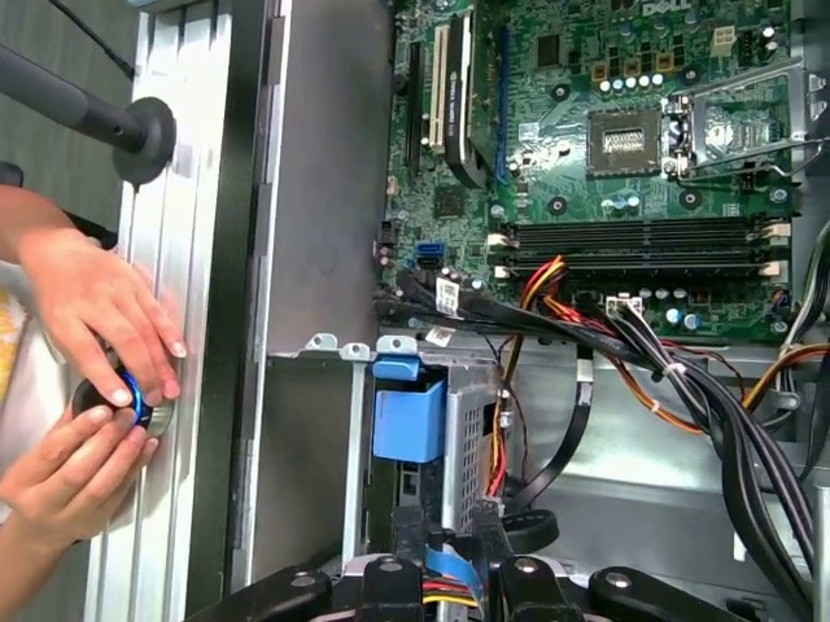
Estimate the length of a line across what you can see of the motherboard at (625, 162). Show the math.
Physical size ≈ 24.3 cm
Endpoints: (391, 144), (795, 175)
Size in the image = √((795 - 391)² + (175 - 144)²) = 405 px
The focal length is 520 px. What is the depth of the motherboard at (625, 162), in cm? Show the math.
Distance from the camera = focal length × physical size / size in the image = 520 × 24.3 / 405 = 31.2 cm
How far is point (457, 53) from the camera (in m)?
0.281
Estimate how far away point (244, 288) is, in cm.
21.3
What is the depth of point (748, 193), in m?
0.284
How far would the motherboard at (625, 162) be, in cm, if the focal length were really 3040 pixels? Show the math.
Distance from the camera = focal length × physical size / size in the image = 3040 × 24.3 / 405 = 182.4 cm
